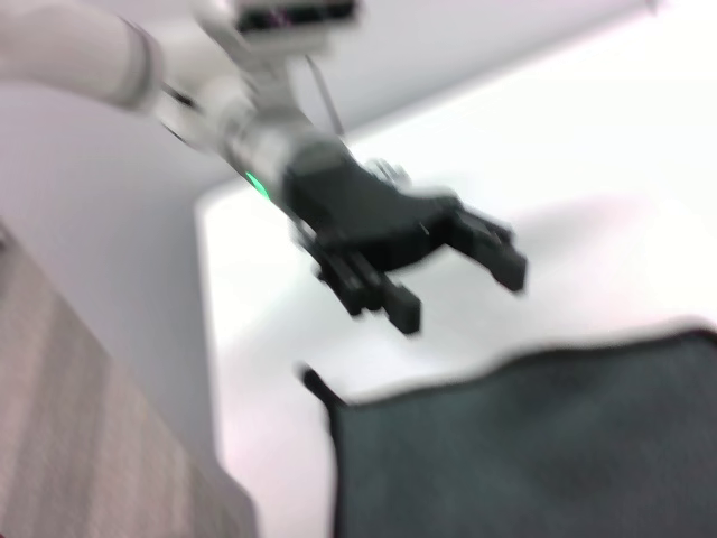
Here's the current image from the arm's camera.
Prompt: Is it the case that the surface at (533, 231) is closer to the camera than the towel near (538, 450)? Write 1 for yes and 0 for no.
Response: 0

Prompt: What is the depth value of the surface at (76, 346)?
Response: 200.3 cm.

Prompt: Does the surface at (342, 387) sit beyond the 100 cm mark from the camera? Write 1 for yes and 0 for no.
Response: 0

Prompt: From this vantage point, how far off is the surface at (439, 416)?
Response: 47.8 cm.

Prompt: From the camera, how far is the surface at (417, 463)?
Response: 45.1 cm.

